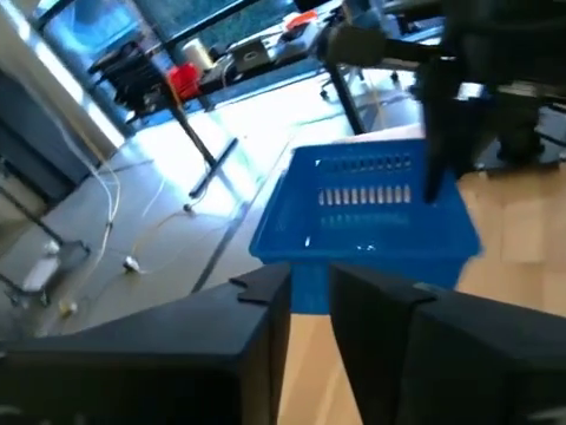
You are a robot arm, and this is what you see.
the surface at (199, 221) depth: 2.62 meters.
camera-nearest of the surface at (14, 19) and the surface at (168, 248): The surface at (168, 248).
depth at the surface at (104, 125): 3.90 meters.
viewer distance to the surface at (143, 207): 3.19 meters.
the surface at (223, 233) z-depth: 2.38 meters.
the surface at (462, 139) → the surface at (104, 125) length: 4.24 meters.
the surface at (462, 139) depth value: 0.24 meters.
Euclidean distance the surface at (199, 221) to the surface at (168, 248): 0.28 meters.
